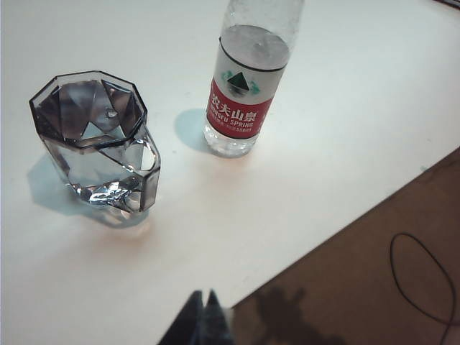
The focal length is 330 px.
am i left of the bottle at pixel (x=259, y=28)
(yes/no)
yes
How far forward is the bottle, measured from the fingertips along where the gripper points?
22.2 cm
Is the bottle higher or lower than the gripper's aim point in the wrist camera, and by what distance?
5.4 cm up
